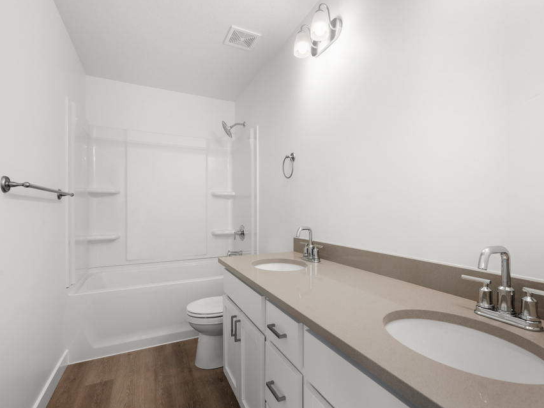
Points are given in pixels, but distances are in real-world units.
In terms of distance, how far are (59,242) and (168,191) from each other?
4.21ft

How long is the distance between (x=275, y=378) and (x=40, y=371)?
148cm

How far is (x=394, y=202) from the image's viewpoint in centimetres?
123

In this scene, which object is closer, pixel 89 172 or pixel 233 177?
pixel 89 172

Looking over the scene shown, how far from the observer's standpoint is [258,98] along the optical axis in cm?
274

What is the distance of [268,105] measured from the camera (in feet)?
8.28

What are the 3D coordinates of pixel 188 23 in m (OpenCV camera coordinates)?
(-0.59, -1.28, 2.04)

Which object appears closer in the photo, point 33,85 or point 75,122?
point 33,85

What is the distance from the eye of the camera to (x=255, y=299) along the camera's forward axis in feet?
4.09

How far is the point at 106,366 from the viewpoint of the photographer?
2.14 metres

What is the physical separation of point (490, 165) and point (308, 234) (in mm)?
1102

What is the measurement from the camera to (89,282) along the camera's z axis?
2.61m

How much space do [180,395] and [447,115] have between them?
6.76ft

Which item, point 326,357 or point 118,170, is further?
point 118,170

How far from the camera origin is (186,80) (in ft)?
9.69

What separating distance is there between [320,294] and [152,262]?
2570 mm

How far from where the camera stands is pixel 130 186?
305 cm

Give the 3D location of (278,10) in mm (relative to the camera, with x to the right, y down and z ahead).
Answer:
(48, -1289, 1877)

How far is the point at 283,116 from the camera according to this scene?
2.22 metres

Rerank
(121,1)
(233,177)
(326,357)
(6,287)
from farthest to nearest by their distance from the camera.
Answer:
(233,177) → (121,1) → (6,287) → (326,357)

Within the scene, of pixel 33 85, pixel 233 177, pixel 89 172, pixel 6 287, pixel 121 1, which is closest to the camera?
pixel 6 287

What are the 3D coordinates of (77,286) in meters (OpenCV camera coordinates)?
(-1.54, 0.66, 2.34)

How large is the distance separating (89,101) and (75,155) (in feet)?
2.96
